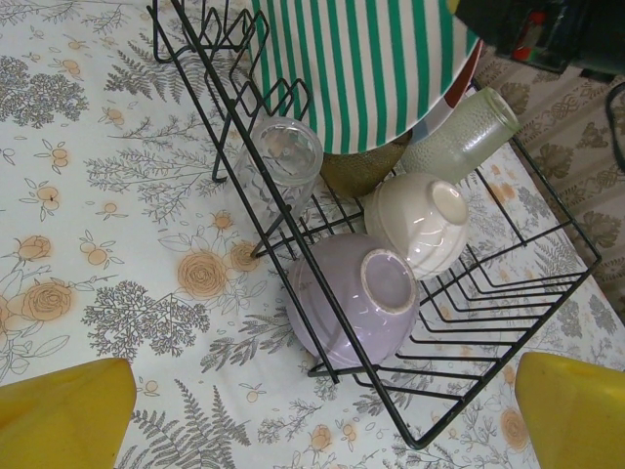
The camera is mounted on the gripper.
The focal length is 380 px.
Relative to the lilac bowl at (372, 282), the gripper is on the left.
For the striped plate at (376, 61) versus the lilac bowl at (372, 282) in the camera frame, the vertical direction is up.
For the striped plate at (376, 61) to line up with the gripper, a person would need to move it in this view to the left.
